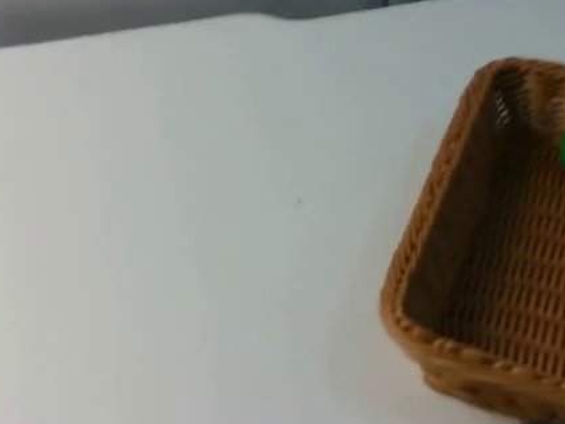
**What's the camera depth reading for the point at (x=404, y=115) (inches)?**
27 inches.

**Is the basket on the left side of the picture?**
No, the basket is on the right side of the picture.

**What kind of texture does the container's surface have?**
It has a woven, wicker-like texture.

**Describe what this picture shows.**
A brown woven basket sits at the right on a plain white surface, with a bit of something green just visible at the right edge and a grey strip along the top.

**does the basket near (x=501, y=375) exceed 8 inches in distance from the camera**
Yes.

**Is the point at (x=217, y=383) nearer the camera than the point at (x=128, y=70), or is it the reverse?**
The point at (x=217, y=383).

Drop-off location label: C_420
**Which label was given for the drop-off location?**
The drop-off location label is C_420.

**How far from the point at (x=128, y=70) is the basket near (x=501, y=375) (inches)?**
18 inches.

